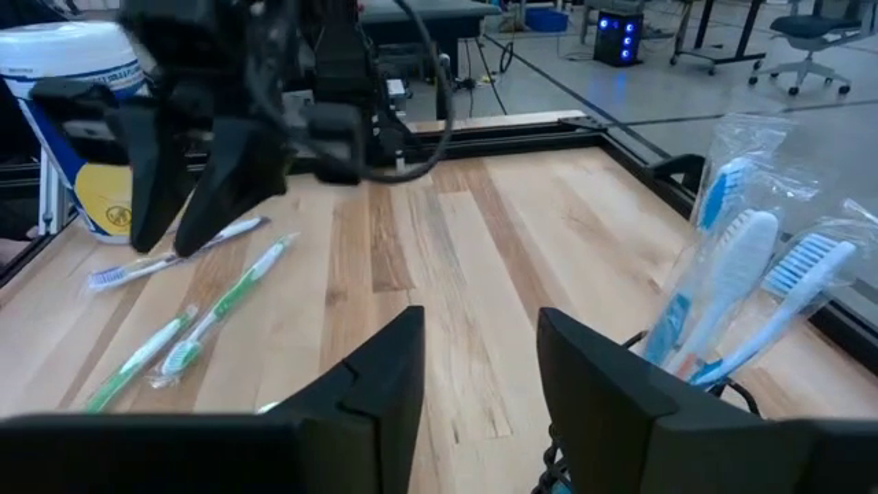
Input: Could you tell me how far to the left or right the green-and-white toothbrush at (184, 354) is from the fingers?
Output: Lining my fingers up with the green-and-white toothbrush at (184, 354) takes a sideways move of 21.3 centimetres left.
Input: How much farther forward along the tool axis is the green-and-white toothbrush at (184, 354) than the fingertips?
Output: Depth-wise, along the approach, the green-and-white toothbrush at (184, 354) lies in front of the fingers by 20.2 centimetres.
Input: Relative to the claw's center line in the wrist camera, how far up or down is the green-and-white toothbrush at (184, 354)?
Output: Looking through the wrist camera, the vertical separation between the gripper's forward line and the green-and-white toothbrush at (184, 354) is 14.7 centimetres down.
